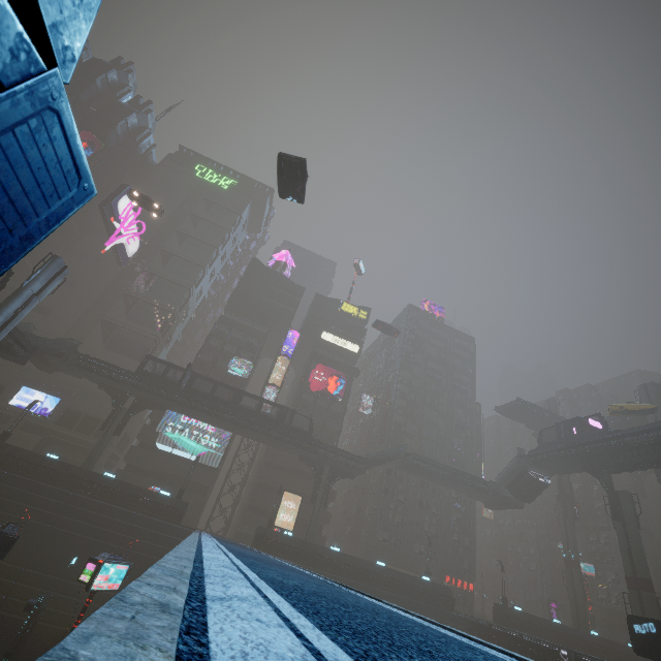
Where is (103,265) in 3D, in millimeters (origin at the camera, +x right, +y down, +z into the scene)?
(-40728, -11597, 59375)

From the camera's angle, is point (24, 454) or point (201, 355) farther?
point (201, 355)

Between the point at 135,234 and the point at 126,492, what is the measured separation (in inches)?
1779

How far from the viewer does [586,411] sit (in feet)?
250

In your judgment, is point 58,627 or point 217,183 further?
point 217,183

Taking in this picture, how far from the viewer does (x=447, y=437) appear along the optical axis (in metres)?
60.2

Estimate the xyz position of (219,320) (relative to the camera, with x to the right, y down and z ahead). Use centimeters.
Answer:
(-1935, -171, 5759)

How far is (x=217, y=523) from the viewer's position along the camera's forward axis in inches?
3135

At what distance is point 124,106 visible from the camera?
244 feet

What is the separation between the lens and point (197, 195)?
74688 millimetres

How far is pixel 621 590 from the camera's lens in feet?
188

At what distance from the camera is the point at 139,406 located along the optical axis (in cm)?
3984

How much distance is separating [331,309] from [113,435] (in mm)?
40571

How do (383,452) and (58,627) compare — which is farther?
(383,452)

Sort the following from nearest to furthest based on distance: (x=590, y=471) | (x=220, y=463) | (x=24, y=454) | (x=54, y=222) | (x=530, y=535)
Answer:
(x=54, y=222)
(x=24, y=454)
(x=590, y=471)
(x=220, y=463)
(x=530, y=535)

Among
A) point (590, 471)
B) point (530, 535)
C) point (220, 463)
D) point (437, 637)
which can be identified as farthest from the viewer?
point (530, 535)

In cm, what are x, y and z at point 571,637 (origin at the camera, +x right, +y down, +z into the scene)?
(2919, 3719, 4000)

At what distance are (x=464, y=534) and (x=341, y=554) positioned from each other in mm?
25309

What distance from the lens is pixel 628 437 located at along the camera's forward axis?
107 feet

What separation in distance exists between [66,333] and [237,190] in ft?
157

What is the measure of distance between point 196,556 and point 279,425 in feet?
124

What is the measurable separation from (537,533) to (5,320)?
96.3 meters

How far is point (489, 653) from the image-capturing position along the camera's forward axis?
3818 millimetres
